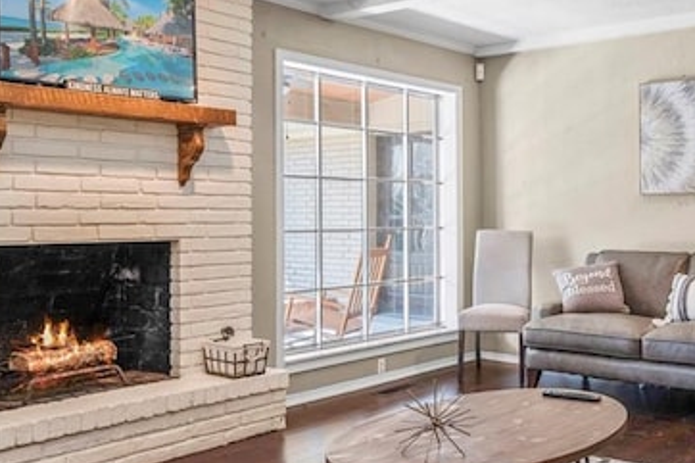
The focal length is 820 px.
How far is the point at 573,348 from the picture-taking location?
4928 millimetres

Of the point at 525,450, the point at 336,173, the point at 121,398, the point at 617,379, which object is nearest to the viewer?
the point at 525,450

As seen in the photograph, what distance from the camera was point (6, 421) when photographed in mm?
3501

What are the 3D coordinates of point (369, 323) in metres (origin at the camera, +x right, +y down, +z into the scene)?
(0.16, 0.64, 5.79)

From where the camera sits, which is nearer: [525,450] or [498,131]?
[525,450]

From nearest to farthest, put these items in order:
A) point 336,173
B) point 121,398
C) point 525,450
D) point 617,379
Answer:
point 525,450 → point 121,398 → point 617,379 → point 336,173

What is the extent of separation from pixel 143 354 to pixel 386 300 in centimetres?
202

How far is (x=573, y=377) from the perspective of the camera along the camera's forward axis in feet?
18.3

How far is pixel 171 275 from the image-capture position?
14.2ft

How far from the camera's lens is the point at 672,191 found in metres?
5.39

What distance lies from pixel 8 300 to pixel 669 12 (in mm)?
4287

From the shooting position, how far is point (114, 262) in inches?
171

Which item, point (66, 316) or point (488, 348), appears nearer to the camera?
point (66, 316)

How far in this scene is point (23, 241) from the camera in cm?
371

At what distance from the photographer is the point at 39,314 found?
4090 millimetres

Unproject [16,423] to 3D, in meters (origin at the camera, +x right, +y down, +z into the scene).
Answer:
(-1.33, 0.77, 3.47)

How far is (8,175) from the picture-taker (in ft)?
12.0

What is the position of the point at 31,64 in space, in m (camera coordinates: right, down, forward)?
(-1.35, -0.72, 3.61)

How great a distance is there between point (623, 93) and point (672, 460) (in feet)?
9.22

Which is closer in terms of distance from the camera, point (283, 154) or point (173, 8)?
point (173, 8)

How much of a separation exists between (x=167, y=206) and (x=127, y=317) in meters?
0.66

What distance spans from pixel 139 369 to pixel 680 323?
3.02 m

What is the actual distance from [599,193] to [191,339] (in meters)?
3.09
